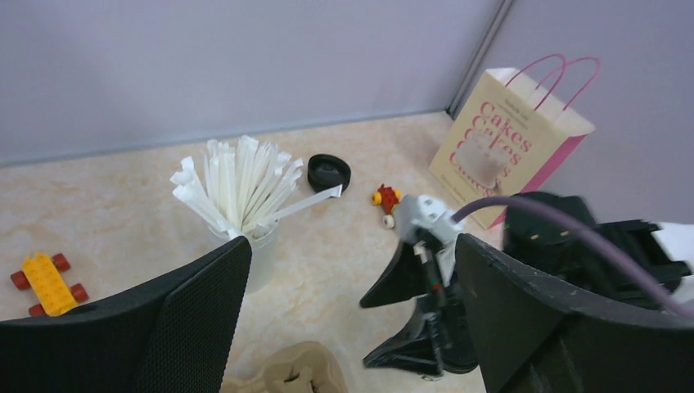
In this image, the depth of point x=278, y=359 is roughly 44.6 cm.
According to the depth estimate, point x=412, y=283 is 40.9 cm from the camera.
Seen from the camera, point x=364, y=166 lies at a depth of 85.0 cm.
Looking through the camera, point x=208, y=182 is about 47.1 cm away.
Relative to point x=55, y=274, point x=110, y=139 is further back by 20.8 cm.
